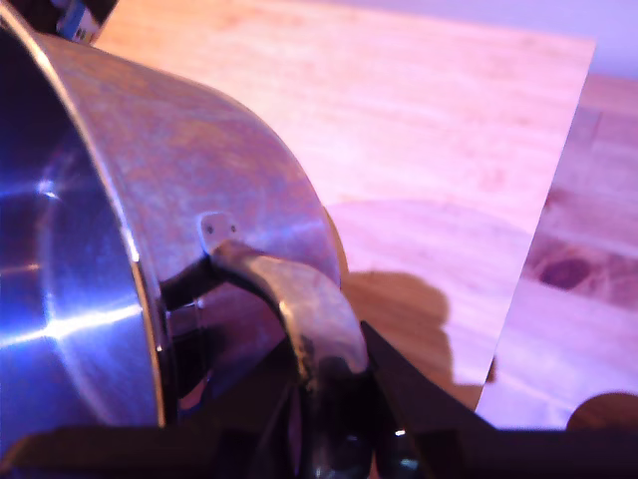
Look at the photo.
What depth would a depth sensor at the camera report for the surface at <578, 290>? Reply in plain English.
Seen from the camera, the surface at <578, 290> lies at a depth of 380 millimetres.

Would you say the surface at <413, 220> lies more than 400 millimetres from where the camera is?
No.

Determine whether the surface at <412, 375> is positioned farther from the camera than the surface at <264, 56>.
No.

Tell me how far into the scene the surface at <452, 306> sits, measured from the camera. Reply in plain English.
In this image, the depth of the surface at <452, 306> is roughly 282 millimetres.

